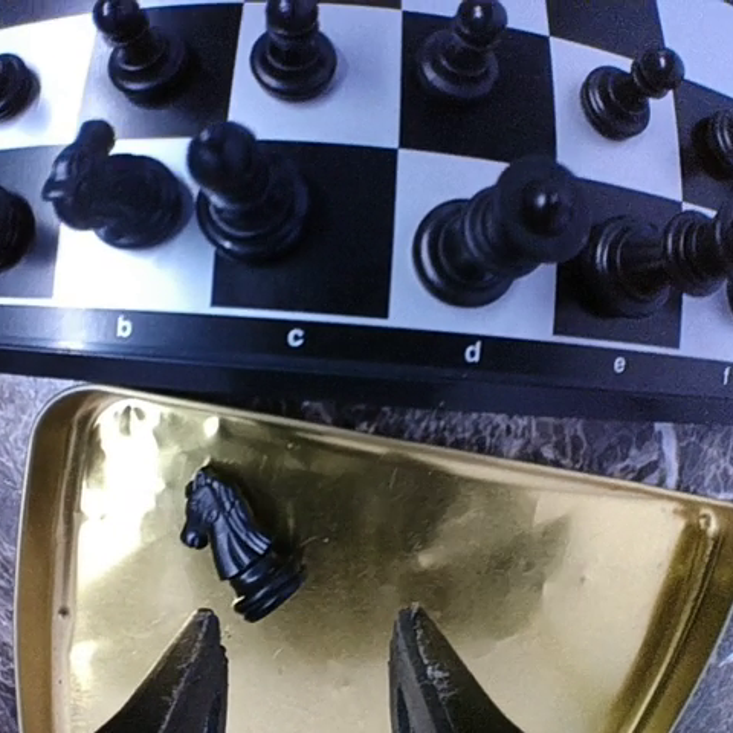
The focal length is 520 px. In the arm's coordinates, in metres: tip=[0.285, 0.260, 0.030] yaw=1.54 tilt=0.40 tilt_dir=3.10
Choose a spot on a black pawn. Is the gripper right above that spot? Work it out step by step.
Black pawn: pixel (3, 84)
Where the gripper would land: (308, 597)
Gap right in the image ~ -0.061 m
Gap up in the image ~ 0.110 m
Image right, in the arm's axes = (cos(yaw), sin(yaw)) = (cos(1.54), sin(1.54)) = (0.031, 1.000)
Image up, in the arm's axes = (-sin(yaw), cos(yaw)) = (-1.000, 0.031)
Move = gap right * image right + gap up * image up = -0.061 * (0.031, 1.000) + 0.110 * (-1.000, 0.031) = (-0.112, -0.058) m
Target = tip + move = (0.285, 0.260) + (-0.112, -0.058) = (0.173, 0.202) m
Length of the move = sqrt((-0.112)**2 + (-0.058)**2) = 0.126 m
Lined up (within 0.02 m)? 0.126 >= 0.02, so no
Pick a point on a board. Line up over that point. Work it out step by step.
Board: pixel (339, 321)
Where the gripper would land: (308, 597)
Gap right in the image ~ 0.006 m
Gap up in the image ~ 0.060 m
Image right, in the arm's axes = (cos(yaw), sin(yaw)) = (cos(1.54), sin(1.54)) = (0.031, 1.000)
Image up, in the arm's axes = (-sin(yaw), cos(yaw)) = (-1.000, 0.031)
Move = gap right * image right + gap up * image up = 0.006 * (0.031, 1.000) + 0.060 * (-1.000, 0.031) = (-0.060, 0.008) m
Target = tip + move = (0.285, 0.260) + (-0.060, 0.008) = (0.225, 0.268) m
Length of the move = sqrt((-0.060)**2 + 0.008**2) = 0.061 m
Lined up before moving (within 0.02 m)? 0.061 >= 0.02, so no
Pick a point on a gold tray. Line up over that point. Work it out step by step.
Gold tray: pixel (581, 591)
Where the gripper would land: (308, 597)
Gap right in the image ~ 0.067 m
Gap up in the image ~ -0.004 m
Image right, in the arm's axes = (cos(yaw), sin(yaw)) = (cos(1.54), sin(1.54)) = (0.031, 1.000)
Image up, in the arm's axes = (-sin(yaw), cos(yaw)) = (-1.000, 0.031)
Move = gap right * image right + gap up * image up = 0.067 * (0.031, 1.000) + (-0.004) * (-1.000, 0.031) = (0.006, 0.067) m
Target = tip + move = (0.285, 0.260) + (0.006, 0.067) = (0.291, 0.327) m
Length of the move = sqrt(0.006**2 + 0.067**2) = 0.067 m
Lined up before moving (within 0.02 m)? 0.067 >= 0.02, so no
